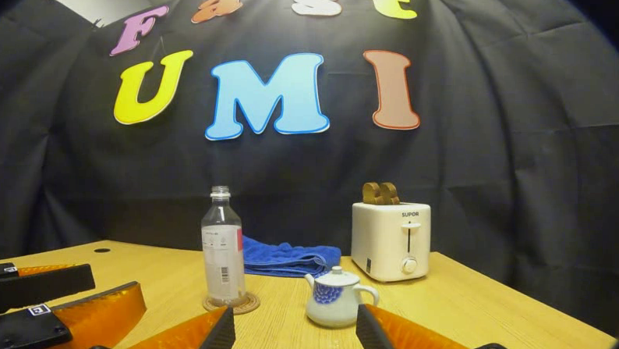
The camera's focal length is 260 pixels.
1. Seen from the camera, which is farther off, pixel 218,230 or pixel 288,325? Format: JSON
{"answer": "pixel 218,230"}
2. What's the distance to pixel 140,197 from the camera position? Measure in mm. Format: JSON
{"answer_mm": 648}
3. Less than 700 mm between the lens and the bottle at 223,252? Format: JSON
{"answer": true}
4. How far are the bottle at 223,252 and pixel 430,273 from each other? Measure in mm. Format: JSON
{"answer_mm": 418}
5. What's the straight distance from pixel 218,230 over to pixel 162,254? Measure in mm. Format: JSON
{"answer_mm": 419}
6. What is the distance between the camera and pixel 162,254? Measure in mm. Format: JSON
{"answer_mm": 568}
